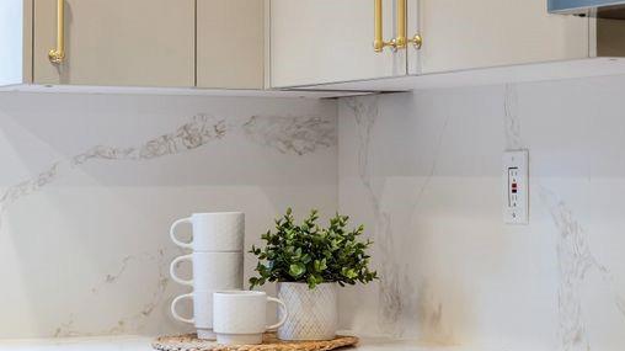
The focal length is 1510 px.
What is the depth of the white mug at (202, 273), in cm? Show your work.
Edge pixels: (169, 271), (243, 270)
Physical size ≈ 13.9 cm
Apparent size = √((243 − 169)² + (271 − 270)²) = 74 px
Depth = focal length × physical size / apparent size = 1510 × 13.9 / 74 = 283.6 cm
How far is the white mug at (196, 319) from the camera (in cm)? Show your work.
Edge pixels: (207, 293), (207, 339)
Physical size ≈ 8.5 cm
Apparent size = 339 − 293 = 46 px
Depth = focal length × physical size / apparent size = 1510 × 8.5 / 46 = 279.0 cm
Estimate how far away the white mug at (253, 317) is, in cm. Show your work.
Edge pixels: (212, 316), (284, 316)
Physical size ≈ 12.8 cm
Apparent size = 284 − 212 = 72 px
Depth = focal length × physical size / apparent size = 1510 × 12.8 / 72 = 268.4 cm
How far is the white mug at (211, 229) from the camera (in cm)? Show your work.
Edge pixels: (169, 231), (244, 231)
Physical size ≈ 14.0 cm
Apparent size = 244 − 169 = 75 px
Depth = focal length × physical size / apparent size = 1510 × 14.0 / 75 = 281.9 cm
